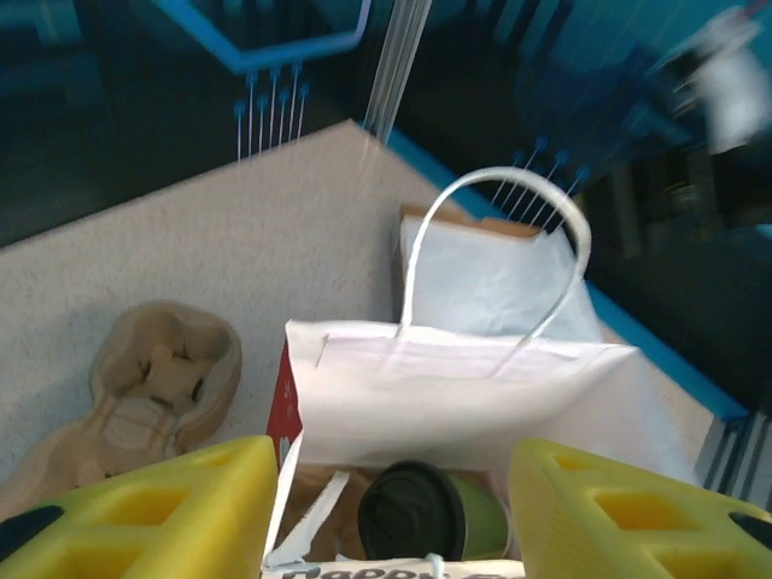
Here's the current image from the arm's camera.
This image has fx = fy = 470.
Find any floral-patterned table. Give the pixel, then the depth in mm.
not in this picture
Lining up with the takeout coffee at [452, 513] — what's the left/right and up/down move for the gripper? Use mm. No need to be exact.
42 to the right; 210 down
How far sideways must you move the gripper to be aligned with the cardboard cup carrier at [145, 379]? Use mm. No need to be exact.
212 to the left
